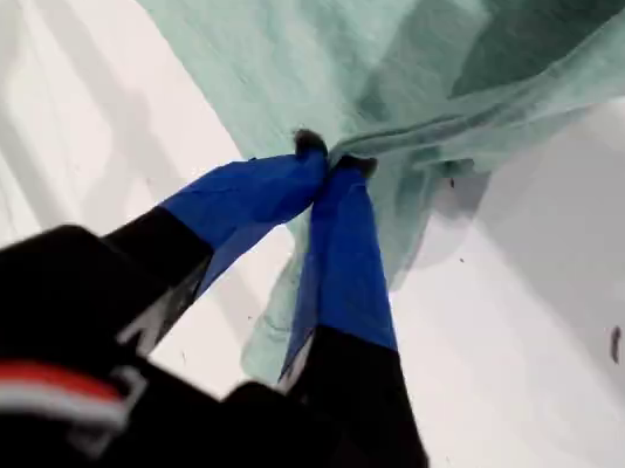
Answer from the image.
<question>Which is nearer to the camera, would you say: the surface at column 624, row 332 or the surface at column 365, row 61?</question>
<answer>The surface at column 624, row 332 sits closer.</answer>
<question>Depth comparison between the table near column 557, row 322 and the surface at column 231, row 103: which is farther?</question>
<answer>The more distant is the surface at column 231, row 103.</answer>
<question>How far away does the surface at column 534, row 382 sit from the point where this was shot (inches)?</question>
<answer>Maybe 9.2 inches.</answer>
